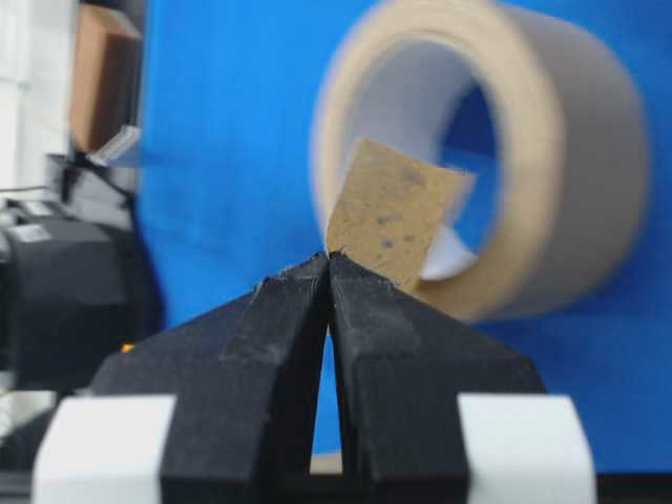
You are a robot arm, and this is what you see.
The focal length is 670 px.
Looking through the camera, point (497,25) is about seven inches away.
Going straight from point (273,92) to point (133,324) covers nine inches.
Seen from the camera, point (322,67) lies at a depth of thirteen inches.
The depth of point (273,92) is fourteen inches.
